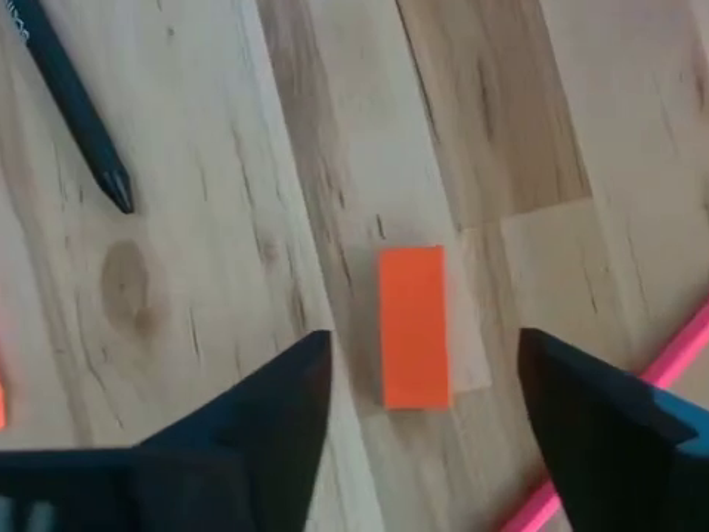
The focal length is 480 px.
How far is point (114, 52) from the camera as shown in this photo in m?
0.164

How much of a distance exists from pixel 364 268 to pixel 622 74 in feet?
0.331

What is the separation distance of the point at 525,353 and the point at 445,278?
5.2 cm

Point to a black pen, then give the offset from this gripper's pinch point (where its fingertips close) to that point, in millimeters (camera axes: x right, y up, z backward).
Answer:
(70, 101), offset (-109, 72, -51)

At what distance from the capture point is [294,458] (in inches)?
2.99

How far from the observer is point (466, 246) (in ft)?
0.487

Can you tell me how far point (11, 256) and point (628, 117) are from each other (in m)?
0.207

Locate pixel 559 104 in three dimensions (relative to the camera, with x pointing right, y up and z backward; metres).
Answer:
(0.064, 0.051, -0.146)

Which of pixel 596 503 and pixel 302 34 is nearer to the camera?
pixel 596 503

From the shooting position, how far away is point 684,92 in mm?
141

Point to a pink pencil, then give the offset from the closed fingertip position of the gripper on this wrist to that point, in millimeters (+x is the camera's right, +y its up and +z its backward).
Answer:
(703,328), offset (87, 0, -28)

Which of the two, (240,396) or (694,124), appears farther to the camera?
(694,124)

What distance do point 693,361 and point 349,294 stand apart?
10.8cm

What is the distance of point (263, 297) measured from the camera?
156 mm

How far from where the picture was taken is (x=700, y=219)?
0.457 feet

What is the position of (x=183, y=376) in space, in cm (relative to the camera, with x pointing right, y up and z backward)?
(-5.5, -3.6, -15.9)

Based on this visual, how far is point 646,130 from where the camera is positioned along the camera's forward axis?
0.142 m

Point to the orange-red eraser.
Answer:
(417, 348)

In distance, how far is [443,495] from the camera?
148 millimetres

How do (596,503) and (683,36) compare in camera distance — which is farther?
(683,36)
